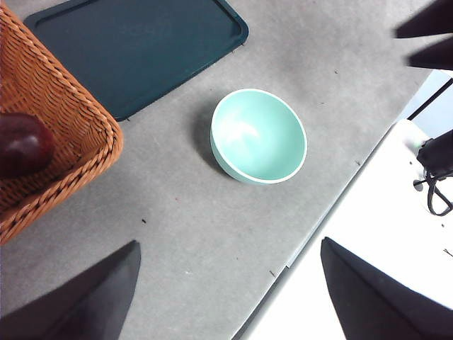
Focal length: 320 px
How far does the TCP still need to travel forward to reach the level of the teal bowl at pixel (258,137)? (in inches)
12.5
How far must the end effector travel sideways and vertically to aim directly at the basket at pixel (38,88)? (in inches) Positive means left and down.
(7.7, -1.4)
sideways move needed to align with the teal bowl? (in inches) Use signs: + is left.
-1.4
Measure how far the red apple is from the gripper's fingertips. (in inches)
9.6
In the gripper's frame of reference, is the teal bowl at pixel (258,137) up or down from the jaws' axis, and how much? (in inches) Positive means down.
1.6
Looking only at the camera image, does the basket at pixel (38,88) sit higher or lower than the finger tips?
higher
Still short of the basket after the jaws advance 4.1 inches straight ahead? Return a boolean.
true
